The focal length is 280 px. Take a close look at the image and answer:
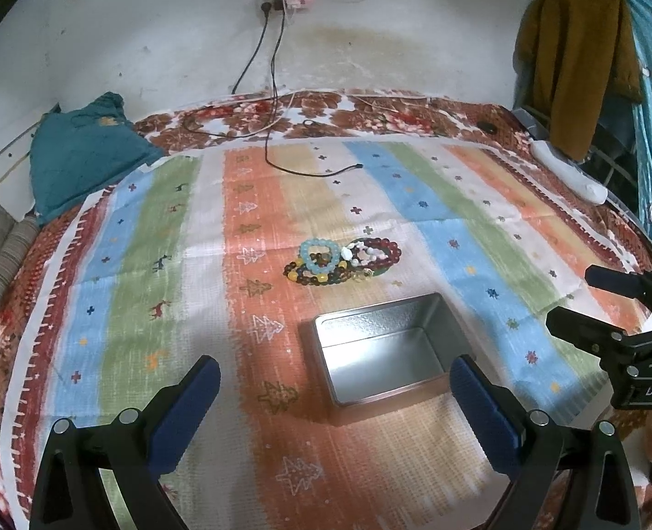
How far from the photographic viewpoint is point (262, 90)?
89.3 cm

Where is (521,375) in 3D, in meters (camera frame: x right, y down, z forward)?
(0.248, 0.138, 0.275)

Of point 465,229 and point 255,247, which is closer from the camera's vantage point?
point 255,247

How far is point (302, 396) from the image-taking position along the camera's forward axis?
26.1 cm

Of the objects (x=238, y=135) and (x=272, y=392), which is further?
(x=238, y=135)

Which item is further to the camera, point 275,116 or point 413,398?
point 275,116

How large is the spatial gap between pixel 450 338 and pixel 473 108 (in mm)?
1203

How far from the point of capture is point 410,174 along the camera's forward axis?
0.623 metres

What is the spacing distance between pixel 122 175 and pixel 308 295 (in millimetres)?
609

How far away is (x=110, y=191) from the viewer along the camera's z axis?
0.522m

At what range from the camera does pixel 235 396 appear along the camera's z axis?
251 millimetres

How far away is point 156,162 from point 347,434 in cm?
75.3

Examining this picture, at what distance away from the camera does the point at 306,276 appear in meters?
0.383

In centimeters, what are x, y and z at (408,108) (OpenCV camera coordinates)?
(30.6, -59.9, 92.7)

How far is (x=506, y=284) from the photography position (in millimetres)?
393

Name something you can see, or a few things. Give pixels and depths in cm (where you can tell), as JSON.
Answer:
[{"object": "teal cushion", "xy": [82, 161]}, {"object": "open empty metal tin", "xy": [383, 347], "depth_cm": 30.6}, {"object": "white power strip", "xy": [569, 172]}, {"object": "black charging cable", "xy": [314, 176]}]

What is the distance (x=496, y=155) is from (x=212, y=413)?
1.101 m

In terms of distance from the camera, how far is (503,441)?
57 millimetres
